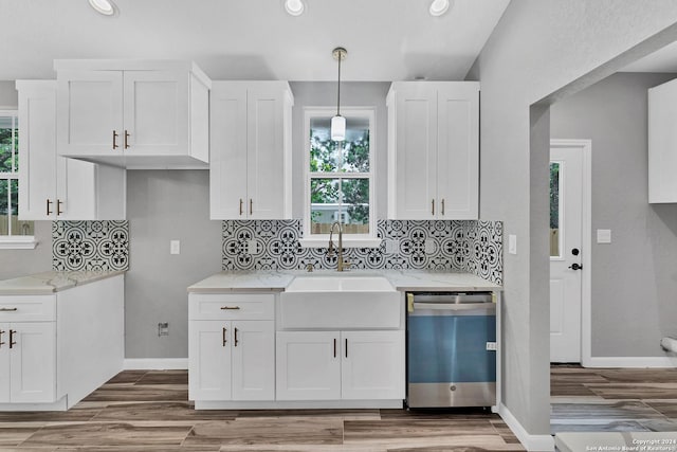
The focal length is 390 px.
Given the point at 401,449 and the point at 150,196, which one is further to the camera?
the point at 150,196

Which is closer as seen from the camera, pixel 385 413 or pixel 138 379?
pixel 385 413

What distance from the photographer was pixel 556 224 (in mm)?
3574

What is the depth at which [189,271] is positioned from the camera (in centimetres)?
342

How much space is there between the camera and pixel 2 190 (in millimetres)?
3363

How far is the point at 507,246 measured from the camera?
2.57 meters

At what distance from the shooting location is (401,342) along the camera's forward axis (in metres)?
2.67

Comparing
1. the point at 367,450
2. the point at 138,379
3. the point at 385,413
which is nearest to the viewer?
the point at 367,450

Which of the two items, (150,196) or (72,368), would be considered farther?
(150,196)

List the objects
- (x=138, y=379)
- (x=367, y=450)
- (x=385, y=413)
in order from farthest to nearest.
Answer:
(x=138, y=379) → (x=385, y=413) → (x=367, y=450)

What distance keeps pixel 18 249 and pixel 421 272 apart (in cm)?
348

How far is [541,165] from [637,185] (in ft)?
6.17

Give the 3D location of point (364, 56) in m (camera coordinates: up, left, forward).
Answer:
(1.34, -0.21, 3.06)

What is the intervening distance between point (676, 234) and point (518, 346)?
2218mm

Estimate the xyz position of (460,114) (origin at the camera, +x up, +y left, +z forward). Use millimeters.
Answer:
(866, -953, 3018)

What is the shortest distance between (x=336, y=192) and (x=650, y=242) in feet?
9.25

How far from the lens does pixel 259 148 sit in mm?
2998

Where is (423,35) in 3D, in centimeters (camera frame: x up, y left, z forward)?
(140, -63, 284)

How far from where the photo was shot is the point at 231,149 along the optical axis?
9.80 feet

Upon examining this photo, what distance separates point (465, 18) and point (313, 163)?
64.0 inches

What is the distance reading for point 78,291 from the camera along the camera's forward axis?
285 centimetres

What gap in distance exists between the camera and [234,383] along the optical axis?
105 inches

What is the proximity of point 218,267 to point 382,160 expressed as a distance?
1728 millimetres
